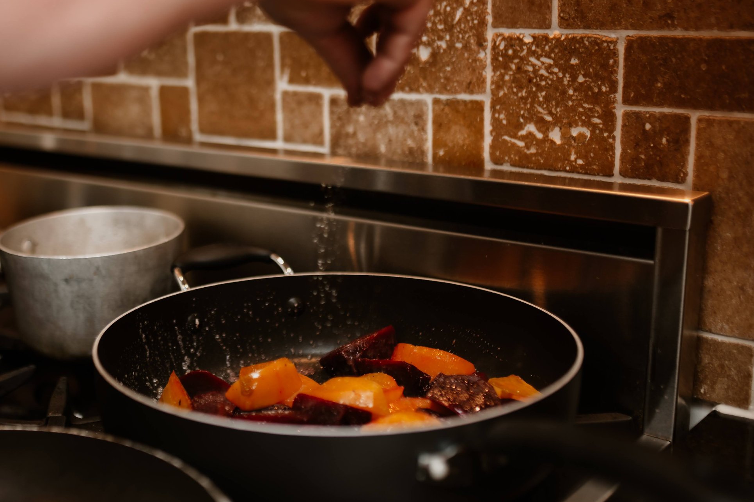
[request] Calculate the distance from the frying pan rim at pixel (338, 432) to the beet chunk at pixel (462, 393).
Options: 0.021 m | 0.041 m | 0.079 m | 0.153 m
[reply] 0.153 m
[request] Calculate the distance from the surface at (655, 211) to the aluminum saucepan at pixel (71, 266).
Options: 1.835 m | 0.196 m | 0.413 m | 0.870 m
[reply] 0.413 m
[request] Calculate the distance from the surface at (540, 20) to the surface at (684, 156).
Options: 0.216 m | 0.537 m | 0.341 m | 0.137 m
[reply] 0.137 m
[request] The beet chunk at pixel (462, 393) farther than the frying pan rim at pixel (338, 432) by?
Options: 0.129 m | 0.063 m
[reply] 0.129 m
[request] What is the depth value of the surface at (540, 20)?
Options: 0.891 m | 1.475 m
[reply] 0.891 m
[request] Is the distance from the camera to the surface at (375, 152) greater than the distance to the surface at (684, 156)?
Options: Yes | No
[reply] Yes
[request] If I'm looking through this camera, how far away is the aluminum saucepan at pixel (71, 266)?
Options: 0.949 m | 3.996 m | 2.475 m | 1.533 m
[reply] 0.949 m
